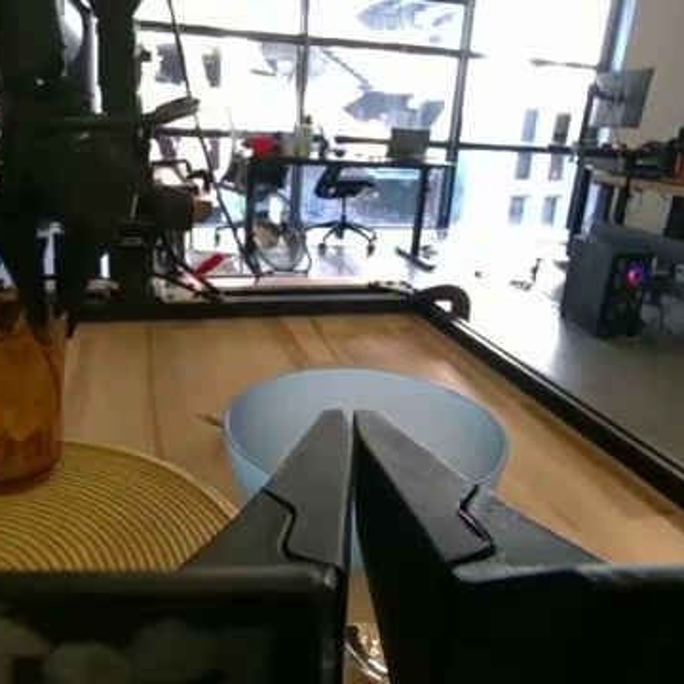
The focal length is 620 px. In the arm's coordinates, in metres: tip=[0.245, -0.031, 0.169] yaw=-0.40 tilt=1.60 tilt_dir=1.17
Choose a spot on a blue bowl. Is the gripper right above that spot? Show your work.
Blue bowl: at (445, 420)
Going straight down, the gripper lands: below the picture
Gap right in the picture ~ 0.089 m
Gap up in the picture ~ 0.284 m
Picture right, in the arm's axes = (cos(yaw), sin(yaw)) = (cos(-0.40), sin(-0.40)) = (0.921, -0.389)
Picture up, in the arm's axes = (-sin(yaw), cos(yaw)) = (0.389, 0.921)
Move = gap right * picture right + gap up * picture up = 0.089 * (0.921, -0.389) + 0.284 * (0.389, 0.921) = (0.192, 0.227) m
Goal = tip + move = (0.245, -0.031) + (0.192, 0.227) = (0.437, 0.196) m
Distance to move = sqrt(0.192**2 + 0.227**2) = 0.297 m
Lined up (within 0.02 m)? 0.297 >= 0.02, so no
